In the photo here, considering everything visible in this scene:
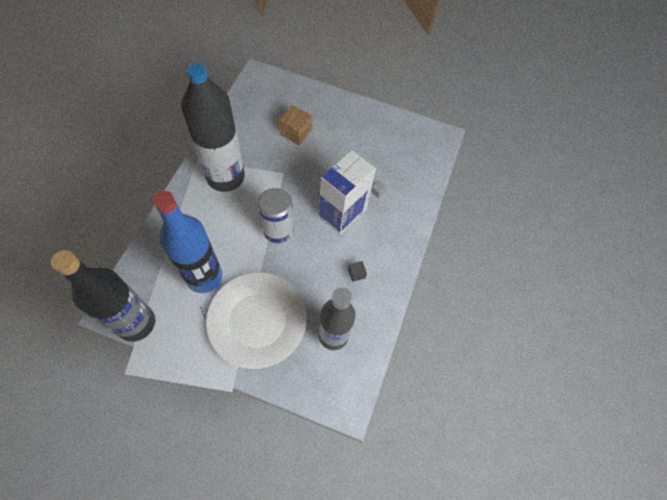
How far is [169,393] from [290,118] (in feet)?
3.307

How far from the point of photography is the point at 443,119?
209.5 centimetres

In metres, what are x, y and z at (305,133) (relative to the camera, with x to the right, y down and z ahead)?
(-0.065, -0.275, 1.102)

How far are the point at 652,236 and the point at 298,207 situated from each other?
1.623 meters

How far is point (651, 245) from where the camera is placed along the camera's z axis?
1.878m

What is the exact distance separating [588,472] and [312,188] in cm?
130.3

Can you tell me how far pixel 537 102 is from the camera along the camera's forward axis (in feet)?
7.114

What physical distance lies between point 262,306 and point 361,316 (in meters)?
0.199

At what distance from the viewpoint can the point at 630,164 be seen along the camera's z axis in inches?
80.54

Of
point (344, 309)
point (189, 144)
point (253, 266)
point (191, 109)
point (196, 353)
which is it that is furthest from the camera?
point (189, 144)

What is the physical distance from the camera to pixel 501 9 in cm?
242.8

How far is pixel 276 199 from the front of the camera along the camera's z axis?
898 mm

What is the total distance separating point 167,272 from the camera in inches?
37.49

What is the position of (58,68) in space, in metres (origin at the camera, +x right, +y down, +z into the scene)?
(-1.236, -0.818, 2.098)

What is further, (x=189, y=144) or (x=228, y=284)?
(x=189, y=144)

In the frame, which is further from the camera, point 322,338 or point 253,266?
point 253,266

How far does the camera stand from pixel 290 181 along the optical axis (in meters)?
1.062

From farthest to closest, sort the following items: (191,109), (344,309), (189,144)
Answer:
(189,144) → (191,109) → (344,309)

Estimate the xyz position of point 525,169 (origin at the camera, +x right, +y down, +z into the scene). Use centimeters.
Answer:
(82.6, -34.7, 200.3)

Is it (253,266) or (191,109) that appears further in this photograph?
(253,266)

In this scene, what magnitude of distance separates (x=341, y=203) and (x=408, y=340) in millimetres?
898

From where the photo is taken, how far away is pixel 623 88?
2238mm

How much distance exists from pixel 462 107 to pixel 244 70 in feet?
4.114
